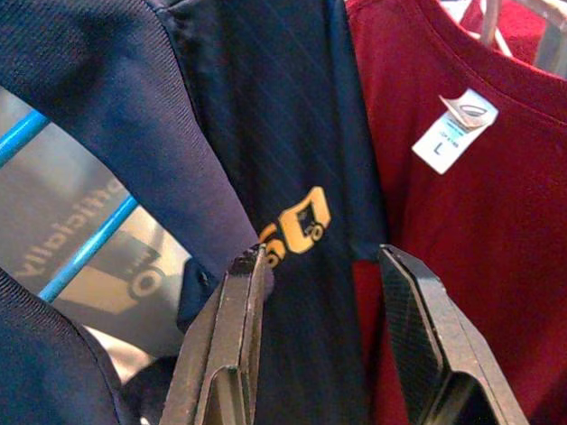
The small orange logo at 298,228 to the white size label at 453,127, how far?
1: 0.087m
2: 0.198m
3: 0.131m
3

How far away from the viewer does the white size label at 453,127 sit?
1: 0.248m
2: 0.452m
1

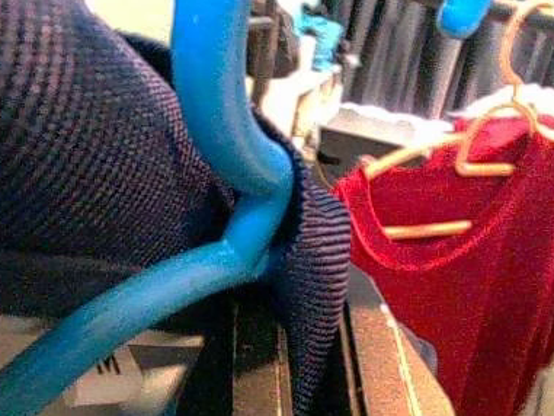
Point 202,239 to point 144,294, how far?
0.012m

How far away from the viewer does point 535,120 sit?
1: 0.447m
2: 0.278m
1

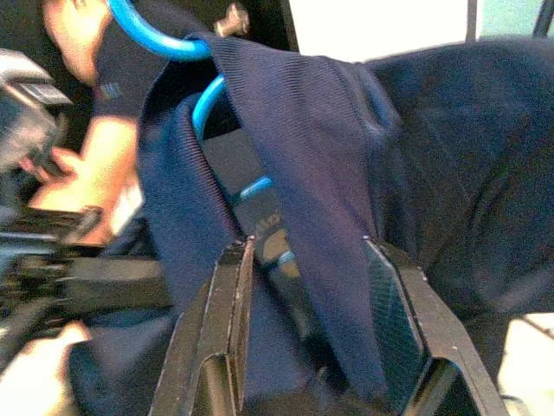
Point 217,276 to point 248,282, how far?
0.007m

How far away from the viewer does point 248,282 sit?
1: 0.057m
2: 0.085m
2

